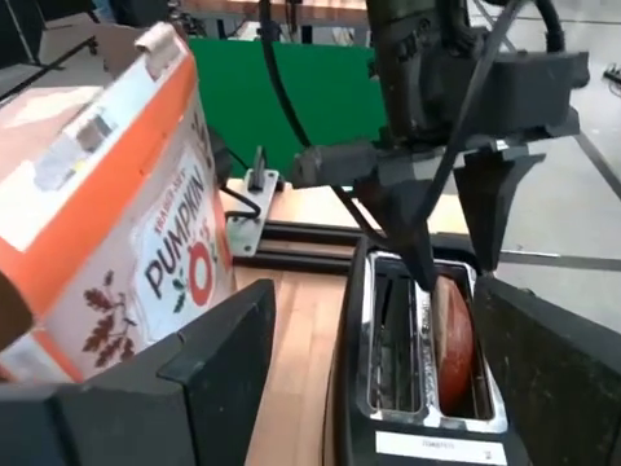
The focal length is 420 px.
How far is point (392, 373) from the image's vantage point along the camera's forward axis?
0.905 ft

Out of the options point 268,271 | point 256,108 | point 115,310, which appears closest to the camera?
point 115,310

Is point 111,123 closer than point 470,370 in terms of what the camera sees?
Yes

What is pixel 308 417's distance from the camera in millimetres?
401

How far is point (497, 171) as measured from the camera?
25.3 centimetres

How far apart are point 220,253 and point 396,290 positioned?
0.138 metres

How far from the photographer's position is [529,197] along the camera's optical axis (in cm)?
204.7

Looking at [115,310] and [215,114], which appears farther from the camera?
[215,114]

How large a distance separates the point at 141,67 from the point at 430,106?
14.9cm

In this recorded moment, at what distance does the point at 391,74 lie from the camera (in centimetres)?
23.4

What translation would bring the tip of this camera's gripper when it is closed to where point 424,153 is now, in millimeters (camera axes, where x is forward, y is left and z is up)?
(125, -49, 63)

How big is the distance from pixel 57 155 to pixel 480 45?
20.6 cm

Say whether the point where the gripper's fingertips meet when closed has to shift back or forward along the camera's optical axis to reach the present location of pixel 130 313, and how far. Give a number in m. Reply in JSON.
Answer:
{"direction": "forward", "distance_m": 0.070}

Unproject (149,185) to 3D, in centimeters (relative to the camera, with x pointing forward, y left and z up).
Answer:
(19.8, 7.4, 2.2)

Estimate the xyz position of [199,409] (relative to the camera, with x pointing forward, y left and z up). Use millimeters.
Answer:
(63, 16, -26)

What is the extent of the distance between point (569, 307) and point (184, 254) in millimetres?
1692

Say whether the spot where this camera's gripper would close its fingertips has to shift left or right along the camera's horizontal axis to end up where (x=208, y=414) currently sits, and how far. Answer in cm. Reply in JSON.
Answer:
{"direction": "left", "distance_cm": 3.1}

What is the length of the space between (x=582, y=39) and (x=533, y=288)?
132.13 inches

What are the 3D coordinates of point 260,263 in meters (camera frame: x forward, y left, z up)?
(0.547, 0.063, -0.039)

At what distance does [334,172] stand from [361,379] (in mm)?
139

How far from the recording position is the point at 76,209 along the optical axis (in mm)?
147

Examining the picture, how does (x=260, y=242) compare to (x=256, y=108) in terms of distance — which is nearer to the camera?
(x=260, y=242)

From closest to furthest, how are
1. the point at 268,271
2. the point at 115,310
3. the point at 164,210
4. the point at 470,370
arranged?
1. the point at 115,310
2. the point at 164,210
3. the point at 470,370
4. the point at 268,271

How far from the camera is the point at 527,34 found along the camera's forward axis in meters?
3.843

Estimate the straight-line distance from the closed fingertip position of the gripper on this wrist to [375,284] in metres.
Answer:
0.227

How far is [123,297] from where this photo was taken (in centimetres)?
17.5

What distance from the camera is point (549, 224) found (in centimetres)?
188.5
